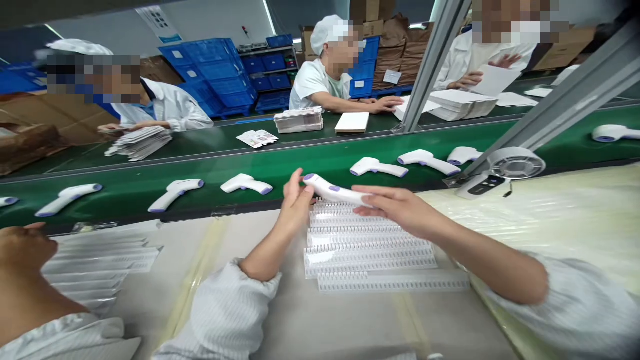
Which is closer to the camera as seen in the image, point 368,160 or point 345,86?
point 368,160

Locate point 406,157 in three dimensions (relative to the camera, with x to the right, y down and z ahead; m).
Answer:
(0.243, -0.078, 0.465)

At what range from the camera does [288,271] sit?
292mm

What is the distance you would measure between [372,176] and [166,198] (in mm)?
614

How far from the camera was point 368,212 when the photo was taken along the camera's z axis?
270 mm

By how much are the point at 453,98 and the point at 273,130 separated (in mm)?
767

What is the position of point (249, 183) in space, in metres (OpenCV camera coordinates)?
(-0.223, 0.026, 0.460)

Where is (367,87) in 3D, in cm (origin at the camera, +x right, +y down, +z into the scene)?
(68.3, -190.4, 249.9)

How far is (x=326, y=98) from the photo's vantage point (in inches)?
30.32

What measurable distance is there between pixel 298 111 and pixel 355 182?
46.8 centimetres

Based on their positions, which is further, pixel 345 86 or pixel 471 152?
pixel 345 86

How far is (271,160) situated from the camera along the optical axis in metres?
0.581

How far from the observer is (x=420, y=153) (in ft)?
1.514

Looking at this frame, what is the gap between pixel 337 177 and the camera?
21.48 inches

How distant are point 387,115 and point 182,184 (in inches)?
37.25

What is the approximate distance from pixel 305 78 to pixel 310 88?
6.9 cm

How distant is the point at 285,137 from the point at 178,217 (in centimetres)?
50.5

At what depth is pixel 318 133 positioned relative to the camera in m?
0.684

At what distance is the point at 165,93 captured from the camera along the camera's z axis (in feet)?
2.728

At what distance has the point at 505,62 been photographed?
2.354ft
